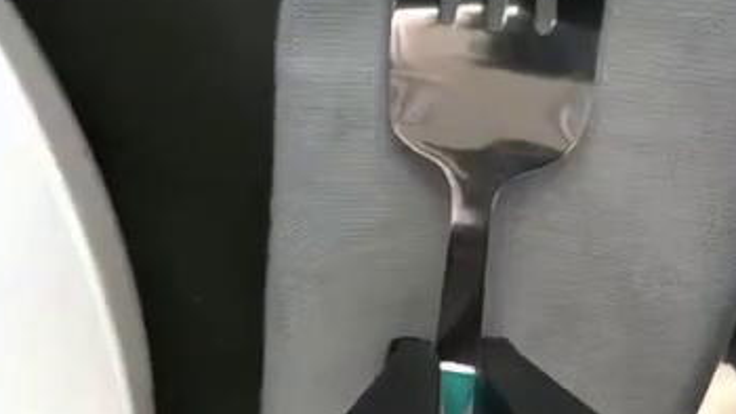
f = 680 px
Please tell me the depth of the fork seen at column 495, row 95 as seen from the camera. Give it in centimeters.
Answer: I'd estimate 9.4 cm.
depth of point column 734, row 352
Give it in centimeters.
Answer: It's roughly 9.5 cm from the lens.
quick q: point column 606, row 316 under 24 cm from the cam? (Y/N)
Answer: Y
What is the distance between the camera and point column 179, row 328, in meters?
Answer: Looks like 0.120 m.
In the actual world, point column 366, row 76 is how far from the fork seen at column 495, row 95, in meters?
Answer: 0.018 m
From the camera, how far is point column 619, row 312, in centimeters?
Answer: 9.7 cm or so.
